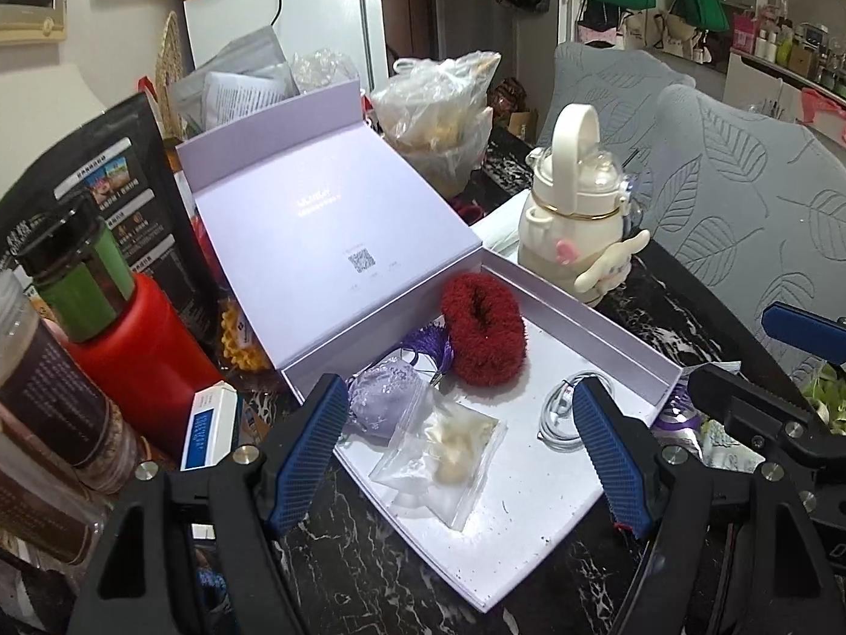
camera range to the dark red fluffy scrunchie - 310 mm
the dark red fluffy scrunchie real width - 61 mm
